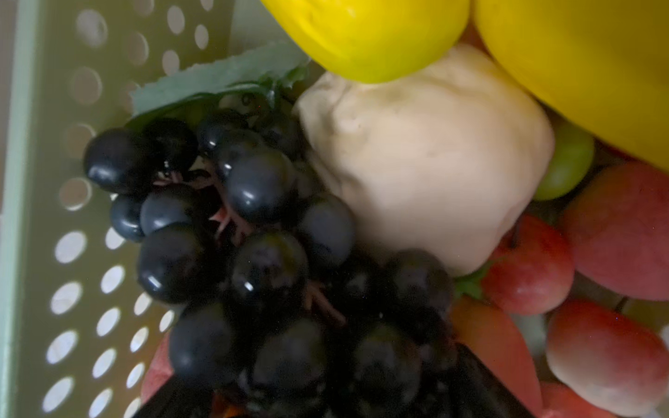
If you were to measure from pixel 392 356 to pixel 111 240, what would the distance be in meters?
0.099

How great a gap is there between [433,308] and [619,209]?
0.256ft

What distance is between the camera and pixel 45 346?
0.304ft

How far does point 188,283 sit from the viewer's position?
0.068 m

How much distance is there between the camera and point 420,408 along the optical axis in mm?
73

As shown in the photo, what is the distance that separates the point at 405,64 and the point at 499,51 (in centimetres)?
2.1

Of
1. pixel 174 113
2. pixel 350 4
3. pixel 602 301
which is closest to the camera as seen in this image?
pixel 350 4

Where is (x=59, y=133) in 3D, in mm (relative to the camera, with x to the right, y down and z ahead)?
(-75, -19, 82)

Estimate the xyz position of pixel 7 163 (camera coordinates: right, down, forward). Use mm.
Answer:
(-83, -11, 76)

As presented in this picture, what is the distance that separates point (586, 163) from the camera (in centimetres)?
10.3

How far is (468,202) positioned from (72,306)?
4.73 inches

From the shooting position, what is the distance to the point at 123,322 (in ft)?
0.392

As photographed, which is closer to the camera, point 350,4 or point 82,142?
point 350,4

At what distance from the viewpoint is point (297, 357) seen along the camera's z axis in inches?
2.45

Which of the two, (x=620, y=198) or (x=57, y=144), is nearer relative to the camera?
(x=57, y=144)

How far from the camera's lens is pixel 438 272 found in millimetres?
74

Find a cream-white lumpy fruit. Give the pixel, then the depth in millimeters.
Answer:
(426,162), 77 millimeters

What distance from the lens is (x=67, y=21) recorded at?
77 millimetres
